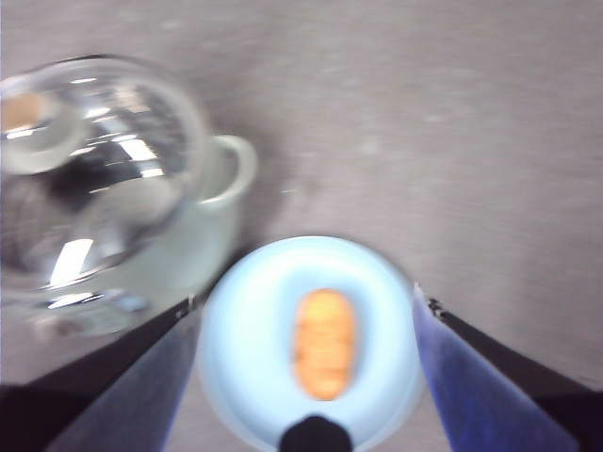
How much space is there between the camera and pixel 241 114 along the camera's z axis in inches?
21.44

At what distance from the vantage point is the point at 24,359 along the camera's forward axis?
1.367 feet

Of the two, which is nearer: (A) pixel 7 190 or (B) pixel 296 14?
(A) pixel 7 190

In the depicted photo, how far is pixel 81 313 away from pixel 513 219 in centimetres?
41.5

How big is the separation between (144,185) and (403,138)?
0.30 meters

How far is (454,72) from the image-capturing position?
21.60 inches

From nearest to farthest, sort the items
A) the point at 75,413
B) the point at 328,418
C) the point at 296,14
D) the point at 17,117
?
the point at 75,413 < the point at 17,117 < the point at 328,418 < the point at 296,14

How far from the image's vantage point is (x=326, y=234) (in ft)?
1.50

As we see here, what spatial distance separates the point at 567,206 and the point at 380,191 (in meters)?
0.20

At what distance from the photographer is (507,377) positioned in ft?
0.28

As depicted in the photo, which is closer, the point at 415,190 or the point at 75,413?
the point at 75,413

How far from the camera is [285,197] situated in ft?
1.58

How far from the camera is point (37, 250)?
418 mm

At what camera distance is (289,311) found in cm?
41.6

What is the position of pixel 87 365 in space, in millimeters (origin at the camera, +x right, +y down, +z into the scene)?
(-44, 28, 85)

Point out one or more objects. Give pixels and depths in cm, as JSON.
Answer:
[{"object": "plate", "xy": [246, 349], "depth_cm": 40.2}, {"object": "lid", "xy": [86, 180], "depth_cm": 46.8}, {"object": "potato", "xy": [325, 342], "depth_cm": 34.7}]

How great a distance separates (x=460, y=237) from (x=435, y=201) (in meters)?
0.05

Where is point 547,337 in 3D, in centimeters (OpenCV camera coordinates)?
(21.9, 10.3, 39.1)
